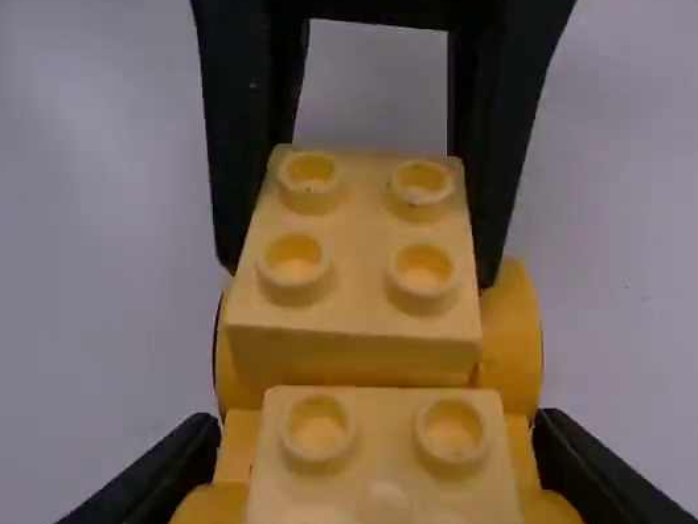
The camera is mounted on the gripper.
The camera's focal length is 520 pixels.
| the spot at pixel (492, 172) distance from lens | 75 mm |
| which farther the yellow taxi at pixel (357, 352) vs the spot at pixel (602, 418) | the spot at pixel (602, 418) |
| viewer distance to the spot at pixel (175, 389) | 114 mm |
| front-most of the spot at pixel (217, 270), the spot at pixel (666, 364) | the spot at pixel (666, 364) |
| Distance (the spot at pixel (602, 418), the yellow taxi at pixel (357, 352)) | 70 mm |
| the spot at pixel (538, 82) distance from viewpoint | 72 mm |
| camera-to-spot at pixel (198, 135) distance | 181 mm |
